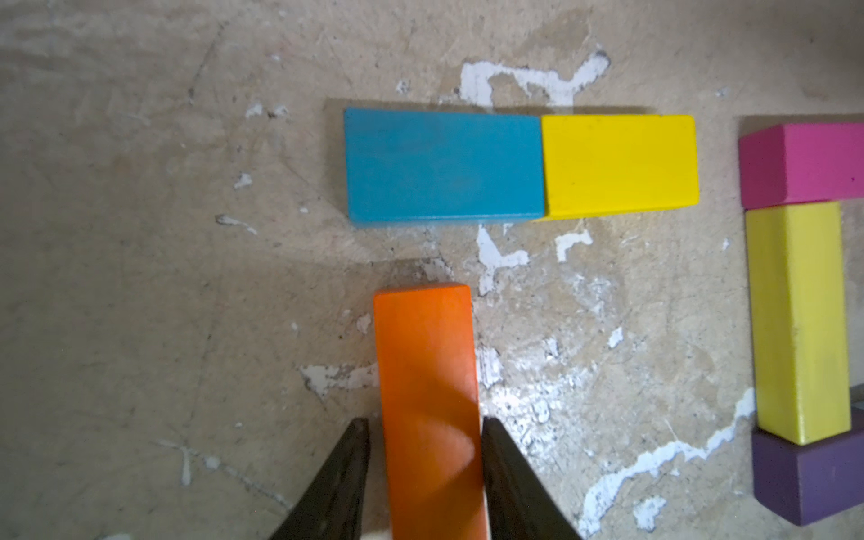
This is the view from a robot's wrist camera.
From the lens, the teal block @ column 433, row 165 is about 8.7 cm away.
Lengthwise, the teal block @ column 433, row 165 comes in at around 5.9 cm.
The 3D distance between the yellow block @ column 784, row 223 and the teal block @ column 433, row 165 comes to 14.3 cm.
